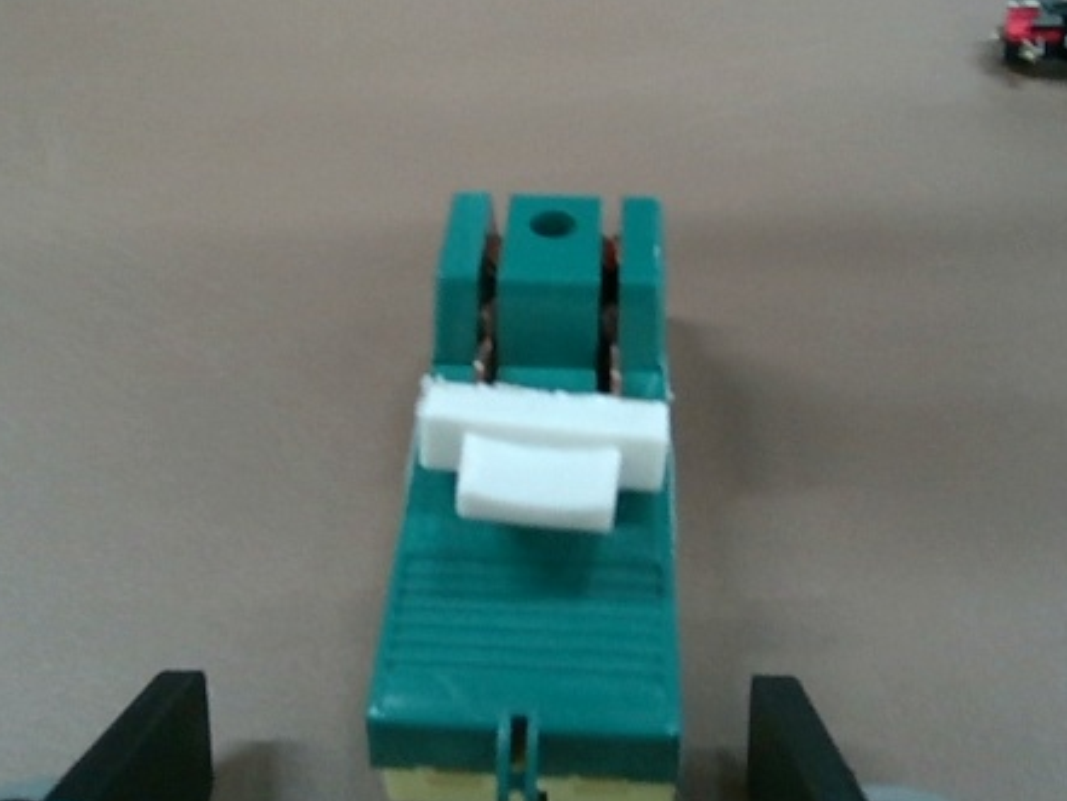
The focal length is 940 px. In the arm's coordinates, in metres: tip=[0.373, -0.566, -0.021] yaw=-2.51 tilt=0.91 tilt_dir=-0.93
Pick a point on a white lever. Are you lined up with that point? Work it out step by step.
White lever: at (545, 458)
Going straight down, the gripper lands at: (478, 730)
Gap right in the image ≈ 0.013 m
Gap up in the image ≈ 0.016 m
Image right, in the arm's axes = (cos(yaw), sin(yaw)) = (cos(-2.51), sin(-2.51)) = (-0.807, -0.590)
Image up, in the arm's axes = (-sin(yaw), cos(yaw)) = (0.590, -0.807)
Move = gap right × image right + gap up × image up = 0.013 × (-0.807, -0.590) + 0.016 × (0.590, -0.807) = (-0.001, -0.021) m
New position = tip + move = (0.373, -0.566) + (-0.001, -0.021) = (0.372, -0.587) m
Distance to move = √((-0.001)² + (-0.021)²) = 0.021 m
Lined up (within 0.02 m)? 0.021 ≥ 0.02, so no
